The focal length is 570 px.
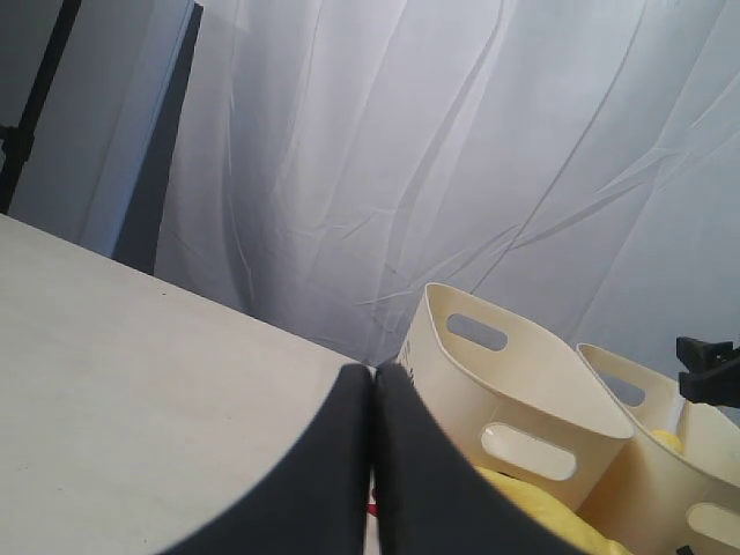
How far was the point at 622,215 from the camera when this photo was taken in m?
0.790

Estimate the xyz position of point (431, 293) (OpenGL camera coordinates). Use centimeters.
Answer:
(7.0, -4.6, -63.0)

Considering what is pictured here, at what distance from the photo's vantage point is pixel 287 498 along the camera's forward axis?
0.229ft

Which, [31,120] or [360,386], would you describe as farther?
[31,120]

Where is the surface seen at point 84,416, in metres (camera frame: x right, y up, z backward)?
(-0.213, -0.124, -0.431)

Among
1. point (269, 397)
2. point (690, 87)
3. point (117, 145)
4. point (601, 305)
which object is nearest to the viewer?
point (269, 397)

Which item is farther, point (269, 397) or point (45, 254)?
point (45, 254)

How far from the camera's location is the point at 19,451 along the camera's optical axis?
37.7 cm

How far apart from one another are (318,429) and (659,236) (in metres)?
0.818

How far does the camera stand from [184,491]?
0.404 m

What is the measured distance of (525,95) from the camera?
0.758m

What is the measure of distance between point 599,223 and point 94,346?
2.111 ft

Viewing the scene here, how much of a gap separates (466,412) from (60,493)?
27.9cm

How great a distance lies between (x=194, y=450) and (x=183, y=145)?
23.79 inches

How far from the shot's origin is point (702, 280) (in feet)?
2.645

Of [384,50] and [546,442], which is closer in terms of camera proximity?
[546,442]

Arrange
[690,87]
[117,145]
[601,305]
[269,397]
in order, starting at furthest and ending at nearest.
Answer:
[117,145] > [601,305] > [690,87] > [269,397]

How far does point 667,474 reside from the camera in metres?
0.467

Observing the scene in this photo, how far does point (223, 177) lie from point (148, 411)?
0.524 meters

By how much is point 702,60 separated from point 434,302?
470mm

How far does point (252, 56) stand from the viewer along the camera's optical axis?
0.835 metres

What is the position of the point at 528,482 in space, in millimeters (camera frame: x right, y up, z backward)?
(124, -179, -445)

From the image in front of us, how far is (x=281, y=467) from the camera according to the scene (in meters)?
0.078
